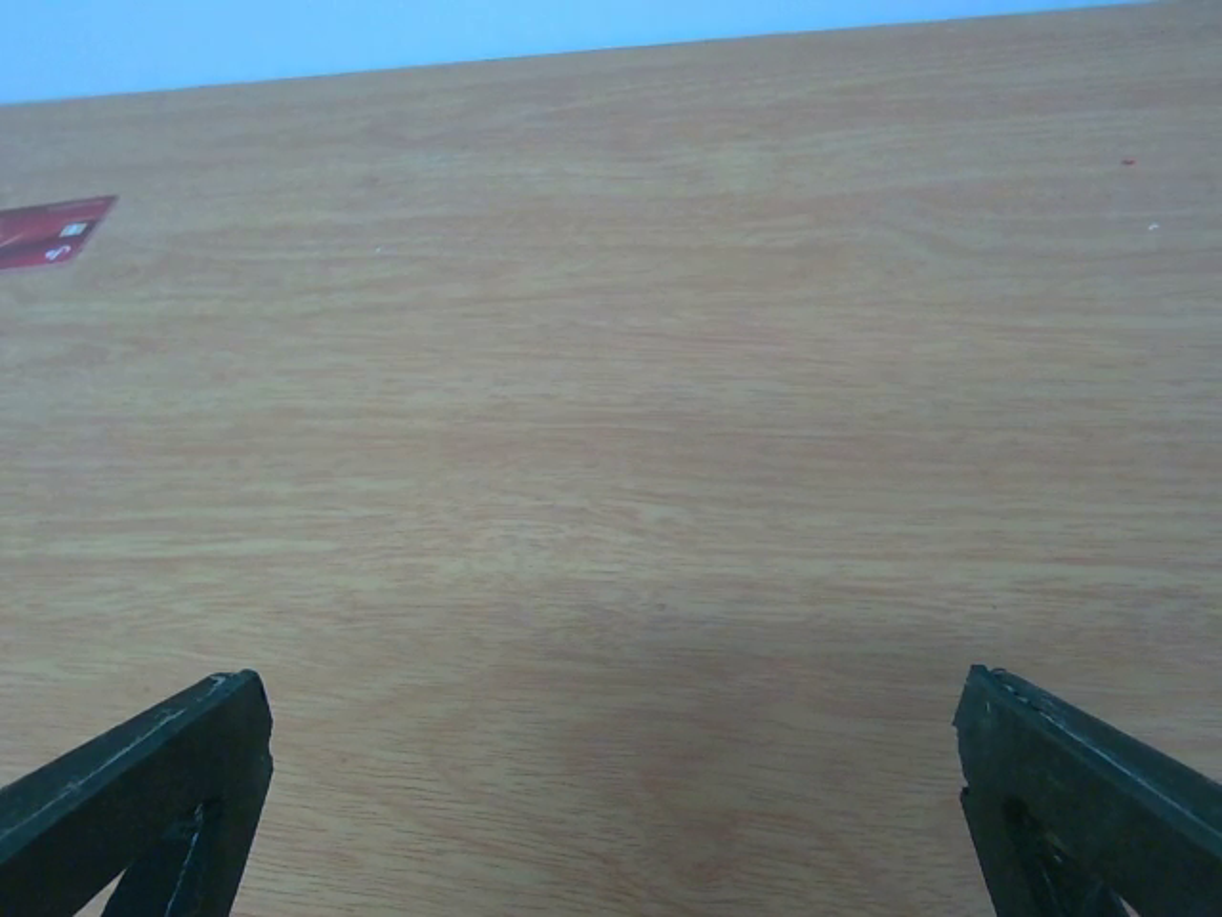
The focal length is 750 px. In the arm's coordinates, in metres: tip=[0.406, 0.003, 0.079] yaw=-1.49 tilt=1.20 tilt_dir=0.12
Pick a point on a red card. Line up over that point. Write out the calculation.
Red card: at (44, 234)
Where the gripper would land: (647, 864)
Error right in the picture ≈ -0.268 m
Error up in the picture ≈ 0.262 m
Picture right, in the arm's axes = (cos(yaw), sin(yaw)) = (cos(-1.49), sin(-1.49)) = (0.081, -0.997)
Picture up, in the arm's axes = (-sin(yaw), cos(yaw)) = (0.997, 0.081)
Move = error right * picture right + error up * picture up = -0.268 * (0.081, -0.997) + 0.262 * (0.997, 0.081) = (0.240, 0.288) m
Target = tip + move = (0.406, 0.003) + (0.240, 0.288) = (0.646, 0.291) m
Length of the move = sqrt(0.240^2 + 0.288^2) = 0.375 m
Lined up to begin with (within 0.02 m)? 0.375 >= 0.02, so no
